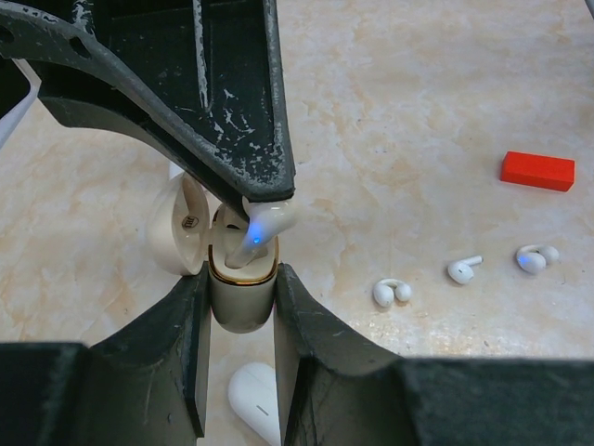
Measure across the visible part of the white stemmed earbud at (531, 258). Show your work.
True span ≈ 2.9 cm
Edge pixels: (519, 266), (551, 247)
Apparent span = √((551 - 519)² + (266 - 247)²) = 37 px
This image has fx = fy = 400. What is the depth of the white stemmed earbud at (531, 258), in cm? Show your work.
Depth = focal length × true span / apparent span = 400 × 2.9 / 37 = 31.4 cm
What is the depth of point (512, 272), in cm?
30.8
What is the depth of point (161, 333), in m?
0.083
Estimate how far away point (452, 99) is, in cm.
42.1
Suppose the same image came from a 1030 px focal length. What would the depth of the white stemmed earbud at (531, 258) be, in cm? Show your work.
Depth = focal length × true span / apparent span = 1030 × 2.9 / 37 = 80.7 cm
